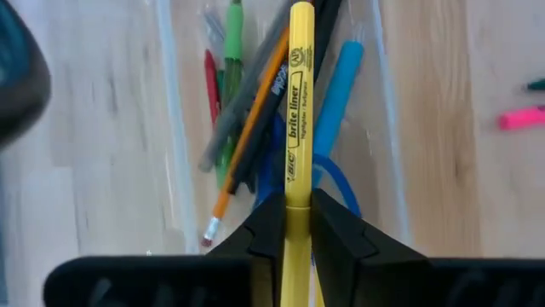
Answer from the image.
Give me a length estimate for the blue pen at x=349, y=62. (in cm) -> 7.1 centimeters.
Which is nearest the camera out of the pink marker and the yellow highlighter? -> The yellow highlighter.
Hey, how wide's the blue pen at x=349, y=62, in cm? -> 1.3 centimeters.
